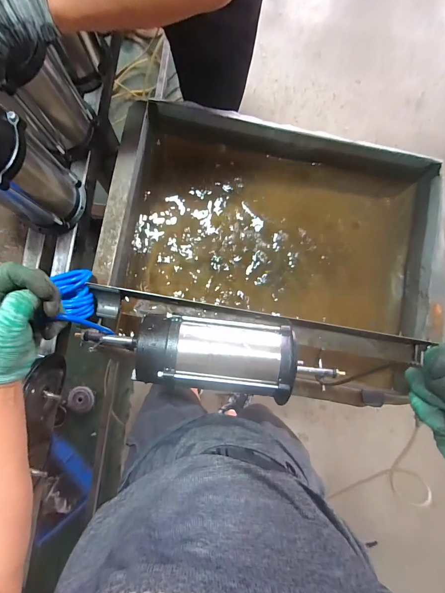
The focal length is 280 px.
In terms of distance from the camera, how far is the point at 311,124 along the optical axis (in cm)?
148.5

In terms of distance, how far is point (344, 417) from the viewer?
1.36 metres

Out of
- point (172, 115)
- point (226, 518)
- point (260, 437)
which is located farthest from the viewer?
point (172, 115)

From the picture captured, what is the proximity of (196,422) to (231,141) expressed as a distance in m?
0.66

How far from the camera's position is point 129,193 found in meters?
0.61

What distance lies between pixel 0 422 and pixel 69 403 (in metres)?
1.14

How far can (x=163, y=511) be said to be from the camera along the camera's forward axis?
1.001ft

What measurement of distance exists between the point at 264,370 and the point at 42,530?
132.9 centimetres

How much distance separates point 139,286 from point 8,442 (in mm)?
439

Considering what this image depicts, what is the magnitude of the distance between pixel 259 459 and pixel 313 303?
0.48 meters

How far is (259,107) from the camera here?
1.43 metres

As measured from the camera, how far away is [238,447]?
411mm

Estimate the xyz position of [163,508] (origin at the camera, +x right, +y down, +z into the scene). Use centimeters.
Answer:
(-6.7, 24.1, 30.8)

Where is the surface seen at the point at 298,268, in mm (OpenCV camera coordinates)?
(204, -75, 777)

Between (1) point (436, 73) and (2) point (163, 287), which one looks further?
(1) point (436, 73)

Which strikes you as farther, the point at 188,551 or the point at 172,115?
the point at 172,115

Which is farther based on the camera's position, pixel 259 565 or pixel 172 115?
pixel 172 115

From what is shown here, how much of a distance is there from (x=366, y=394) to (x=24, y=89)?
821mm

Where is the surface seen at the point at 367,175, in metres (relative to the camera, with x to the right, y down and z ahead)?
(0.380, -0.318, 0.767)

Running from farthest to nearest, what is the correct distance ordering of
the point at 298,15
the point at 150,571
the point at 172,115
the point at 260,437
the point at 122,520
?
the point at 298,15, the point at 172,115, the point at 260,437, the point at 122,520, the point at 150,571

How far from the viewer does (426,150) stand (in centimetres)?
158.0

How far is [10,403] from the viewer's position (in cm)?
30.9

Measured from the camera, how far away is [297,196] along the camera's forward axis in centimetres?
80.7
